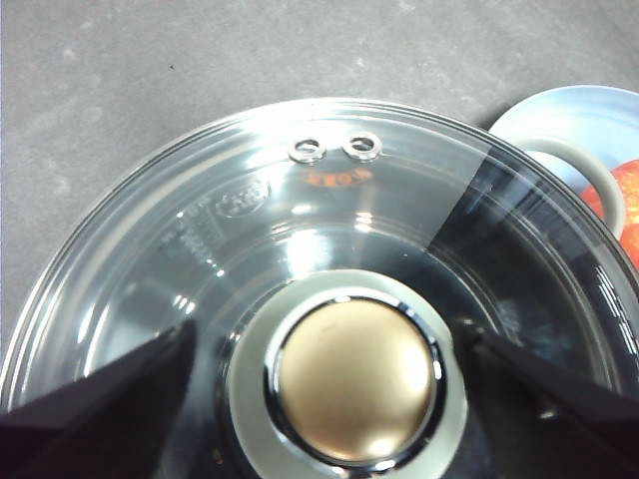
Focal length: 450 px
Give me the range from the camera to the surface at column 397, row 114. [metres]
I'd estimate 0.204 m.
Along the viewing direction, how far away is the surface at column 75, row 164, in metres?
Its depth is about 0.353 m.
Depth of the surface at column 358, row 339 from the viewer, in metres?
It's 0.117 m away.
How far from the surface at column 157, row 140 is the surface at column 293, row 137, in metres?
approx 0.199 m
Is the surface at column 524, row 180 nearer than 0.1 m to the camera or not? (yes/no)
No
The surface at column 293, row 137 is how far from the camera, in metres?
I'd say 0.203 m.
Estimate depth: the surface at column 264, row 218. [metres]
0.212 m.
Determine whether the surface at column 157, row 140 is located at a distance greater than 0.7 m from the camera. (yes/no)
No
